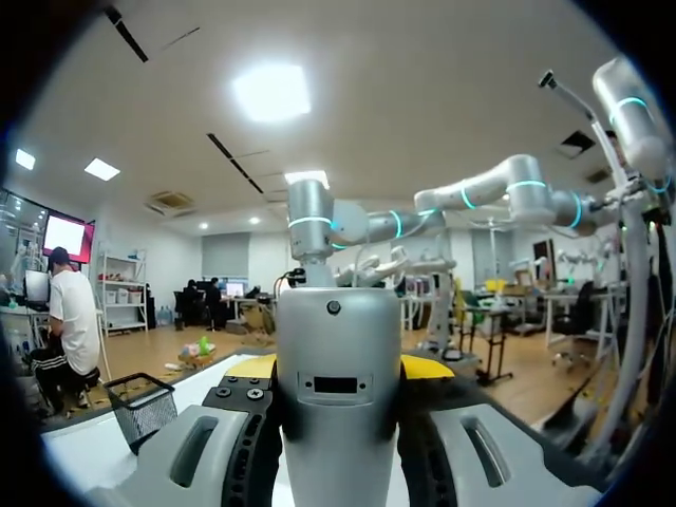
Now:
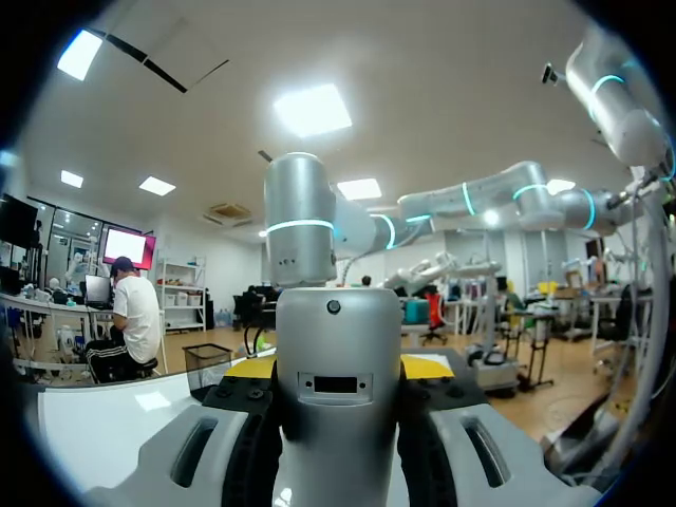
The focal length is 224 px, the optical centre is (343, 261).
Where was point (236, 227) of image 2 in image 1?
[177, 218]
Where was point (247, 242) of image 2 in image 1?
[188, 234]
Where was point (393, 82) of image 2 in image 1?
[362, 71]
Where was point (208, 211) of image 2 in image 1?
[150, 200]
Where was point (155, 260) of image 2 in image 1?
[96, 252]
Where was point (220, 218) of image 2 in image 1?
[162, 207]
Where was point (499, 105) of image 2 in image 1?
[466, 106]
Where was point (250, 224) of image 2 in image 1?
[192, 215]
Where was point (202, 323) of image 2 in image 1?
[144, 323]
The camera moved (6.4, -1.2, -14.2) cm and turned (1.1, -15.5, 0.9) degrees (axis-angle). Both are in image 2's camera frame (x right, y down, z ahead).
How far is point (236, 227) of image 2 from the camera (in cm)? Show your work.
Same point in image 1: (177, 218)
Lens distortion: too large to triangulate
Depth by eye ≈ 490.7 cm
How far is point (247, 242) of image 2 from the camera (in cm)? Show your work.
Same point in image 1: (188, 234)
Lens distortion: too large to triangulate
Depth by eye ≈ 595.1 cm
